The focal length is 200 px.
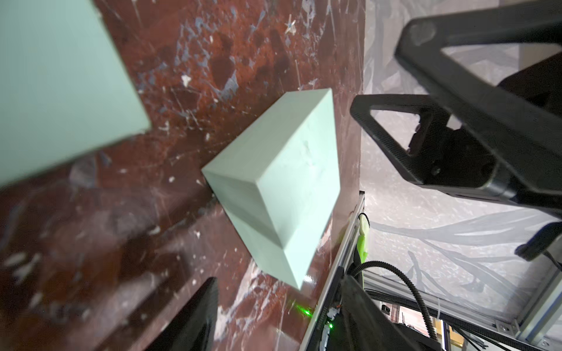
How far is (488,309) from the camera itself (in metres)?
0.496

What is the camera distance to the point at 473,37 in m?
0.076

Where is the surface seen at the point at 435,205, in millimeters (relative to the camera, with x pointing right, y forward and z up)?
(355, 450, -66)

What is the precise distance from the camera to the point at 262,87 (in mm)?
129

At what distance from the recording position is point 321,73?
206 mm

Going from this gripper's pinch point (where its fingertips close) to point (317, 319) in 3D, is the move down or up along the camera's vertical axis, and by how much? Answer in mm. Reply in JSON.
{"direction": "down", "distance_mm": 151}

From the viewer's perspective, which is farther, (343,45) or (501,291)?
(501,291)

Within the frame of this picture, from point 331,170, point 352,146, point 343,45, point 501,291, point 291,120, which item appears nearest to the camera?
point 291,120

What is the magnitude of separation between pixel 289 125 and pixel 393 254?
2.017ft

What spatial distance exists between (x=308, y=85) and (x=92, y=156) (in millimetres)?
165

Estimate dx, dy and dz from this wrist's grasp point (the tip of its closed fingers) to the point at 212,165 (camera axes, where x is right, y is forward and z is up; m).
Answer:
(-0.033, 0.002, 0.055)

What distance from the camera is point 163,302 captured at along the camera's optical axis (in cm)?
9.0

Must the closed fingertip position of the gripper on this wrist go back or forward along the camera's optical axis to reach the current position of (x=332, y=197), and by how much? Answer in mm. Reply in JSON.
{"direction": "forward", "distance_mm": 67}

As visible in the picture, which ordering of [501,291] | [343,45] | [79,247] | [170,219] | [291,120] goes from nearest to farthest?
[79,247] → [170,219] → [291,120] → [343,45] → [501,291]

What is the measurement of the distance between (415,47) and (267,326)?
0.209m

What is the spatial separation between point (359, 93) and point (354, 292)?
1.135 feet

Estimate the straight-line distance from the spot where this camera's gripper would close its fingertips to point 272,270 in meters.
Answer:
0.044

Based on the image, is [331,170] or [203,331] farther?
[331,170]

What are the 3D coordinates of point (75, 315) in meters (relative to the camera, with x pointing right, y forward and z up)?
(-0.068, 0.065, -0.044)

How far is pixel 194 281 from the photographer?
10.3cm

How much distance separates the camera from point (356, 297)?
7.8 cm

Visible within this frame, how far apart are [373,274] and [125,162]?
723 mm

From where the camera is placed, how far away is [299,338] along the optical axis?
0.821ft

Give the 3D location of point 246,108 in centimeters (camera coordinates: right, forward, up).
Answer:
(-2.0, 11.8, 3.7)

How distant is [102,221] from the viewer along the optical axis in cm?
6.8

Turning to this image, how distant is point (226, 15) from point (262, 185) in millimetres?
83

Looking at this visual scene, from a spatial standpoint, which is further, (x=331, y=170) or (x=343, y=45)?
(x=343, y=45)
